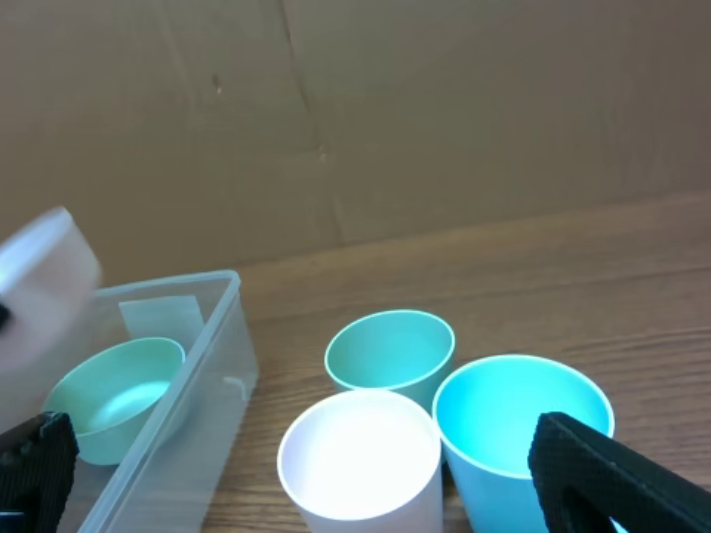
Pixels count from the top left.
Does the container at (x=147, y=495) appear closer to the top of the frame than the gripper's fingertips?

Nope.

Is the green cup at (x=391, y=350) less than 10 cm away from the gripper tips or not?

Nope.

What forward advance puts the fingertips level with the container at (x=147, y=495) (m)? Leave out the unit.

0.104

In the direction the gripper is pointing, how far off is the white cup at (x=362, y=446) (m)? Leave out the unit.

0.106

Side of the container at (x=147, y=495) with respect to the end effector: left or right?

left

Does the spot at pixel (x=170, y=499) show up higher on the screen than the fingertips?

Nope.

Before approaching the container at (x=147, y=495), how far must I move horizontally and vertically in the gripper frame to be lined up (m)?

0.078 to the left / 0.142 down

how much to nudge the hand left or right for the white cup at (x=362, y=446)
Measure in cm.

3.2 to the right

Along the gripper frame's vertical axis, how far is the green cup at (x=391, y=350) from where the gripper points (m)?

0.117 down

